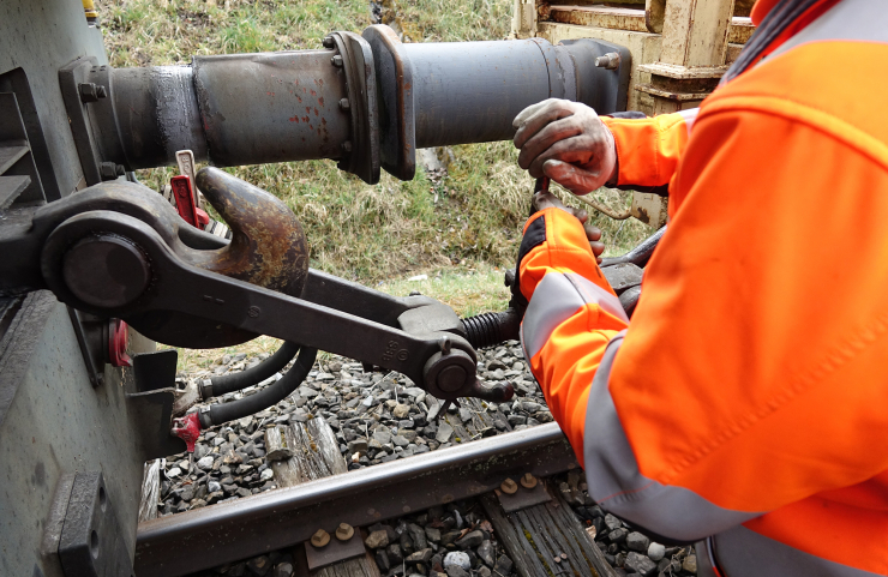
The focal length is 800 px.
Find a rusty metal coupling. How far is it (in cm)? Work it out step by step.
Position in the image: (255, 235)
Opposite edges: (204, 168), (299, 295)
Size in the image = sqrt((299 - 204)^2 + (295 - 168)^2) = 159 px
Real size ≈ 21.1 cm
Distance = focal length * real size / size in the image = 800 * 21.1 / 159 = 106.2 cm
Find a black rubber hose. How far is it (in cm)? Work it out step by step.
Position in the image: (263, 395)
Opposite edges: (203, 427), (317, 354)
Size in the image = sqrt((317 - 203)^2 + (427 - 354)^2) = 135 px
Real size ≈ 24.2 cm
Distance = focal length * real size / size in the image = 800 * 24.2 / 135 = 143.4 cm
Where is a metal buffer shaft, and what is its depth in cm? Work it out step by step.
Position in the image: (329, 102)
Opposite edges: (75, 121), (627, 78)
Size in the image = sqrt((627 - 75)^2 + (121 - 78)^2) = 554 px
Real size ≈ 98.7 cm
Distance = focal length * real size / size in the image = 800 * 98.7 / 554 = 142.5 cm
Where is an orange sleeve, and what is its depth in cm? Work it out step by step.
Position in the image: (564, 317)
Opposite edges: (557, 209), (581, 463)
Size in the image = sqrt((581 - 557)^2 + (463 - 209)^2) = 255 px
Real size ≈ 31.0 cm
Distance = focal length * real size / size in the image = 800 * 31.0 / 255 = 97.3 cm
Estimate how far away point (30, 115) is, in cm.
114.1
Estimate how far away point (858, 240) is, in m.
0.65
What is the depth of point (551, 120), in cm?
123.8
